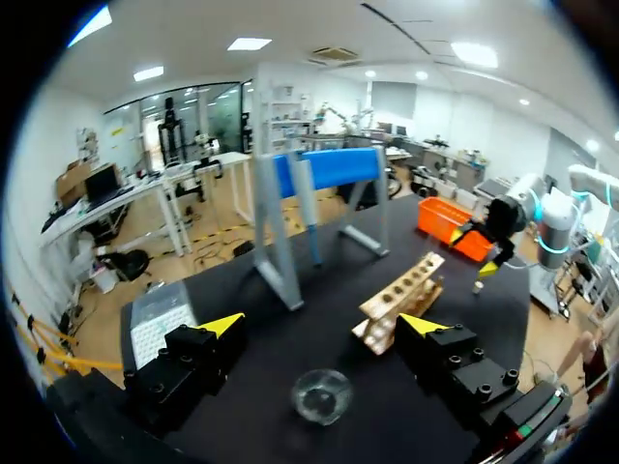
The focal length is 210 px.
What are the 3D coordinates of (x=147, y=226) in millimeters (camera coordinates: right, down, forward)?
(-2289, -206, 2013)

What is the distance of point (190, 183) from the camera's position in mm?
2490

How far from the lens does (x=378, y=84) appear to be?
4654 mm

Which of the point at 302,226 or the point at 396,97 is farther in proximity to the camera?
the point at 396,97

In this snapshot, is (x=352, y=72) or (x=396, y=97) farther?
(x=396, y=97)

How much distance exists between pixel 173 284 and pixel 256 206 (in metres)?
0.256

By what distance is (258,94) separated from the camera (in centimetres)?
358.9

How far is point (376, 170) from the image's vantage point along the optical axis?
0.436m

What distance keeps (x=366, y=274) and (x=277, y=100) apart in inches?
186.43

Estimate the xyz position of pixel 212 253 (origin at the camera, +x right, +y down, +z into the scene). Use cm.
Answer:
(-97.4, 10.6, 168.2)

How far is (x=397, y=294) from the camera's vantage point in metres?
0.323

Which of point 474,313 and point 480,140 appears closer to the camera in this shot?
point 474,313

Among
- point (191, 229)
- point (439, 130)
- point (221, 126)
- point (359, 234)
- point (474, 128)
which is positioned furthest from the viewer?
point (221, 126)

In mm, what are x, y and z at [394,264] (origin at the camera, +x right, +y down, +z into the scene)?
(194, 58, 511)

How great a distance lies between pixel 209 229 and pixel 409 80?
5.645 meters

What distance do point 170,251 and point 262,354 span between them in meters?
1.941

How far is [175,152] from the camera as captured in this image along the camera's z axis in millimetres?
2122

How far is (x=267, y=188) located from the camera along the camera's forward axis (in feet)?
0.938

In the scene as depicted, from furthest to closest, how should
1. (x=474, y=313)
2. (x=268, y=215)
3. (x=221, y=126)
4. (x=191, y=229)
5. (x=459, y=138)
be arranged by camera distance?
1. (x=221, y=126)
2. (x=459, y=138)
3. (x=191, y=229)
4. (x=474, y=313)
5. (x=268, y=215)

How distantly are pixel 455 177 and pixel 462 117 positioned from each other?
1949 millimetres

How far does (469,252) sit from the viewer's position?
1.780 feet

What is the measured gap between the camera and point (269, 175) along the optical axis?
281 mm

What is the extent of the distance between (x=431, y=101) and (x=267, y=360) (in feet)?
19.555
